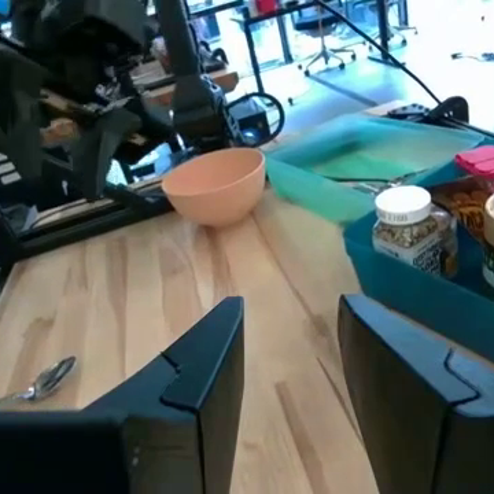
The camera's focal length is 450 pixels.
Q: Looking at the picture, what's the actual width of the peach bowl @ (x=227, y=198)? Answer in m.
A: 0.147 meters.
Q: What's the grasp width for the white-capped jar @ (x=416, y=227)? Answer in m.
A: 0.070 meters.
Q: The peach bowl @ (x=227, y=198) is how far from the camera? Answer in m.
A: 0.583 meters.
